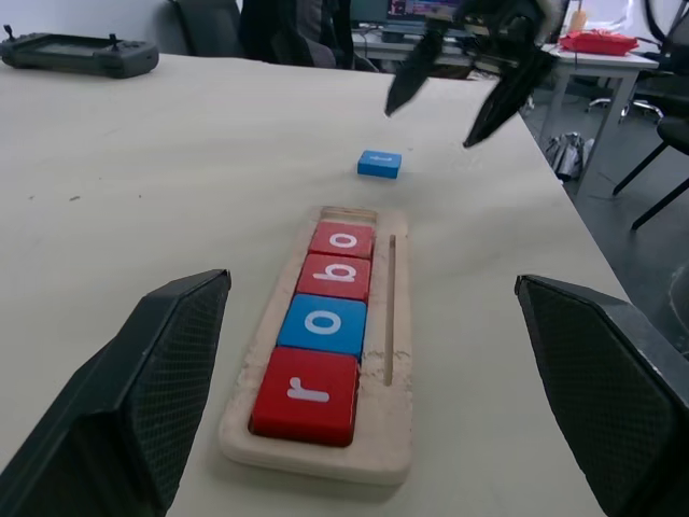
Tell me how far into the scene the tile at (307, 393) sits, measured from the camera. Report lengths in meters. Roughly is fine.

0.13 m

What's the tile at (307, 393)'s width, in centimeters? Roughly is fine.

3 cm

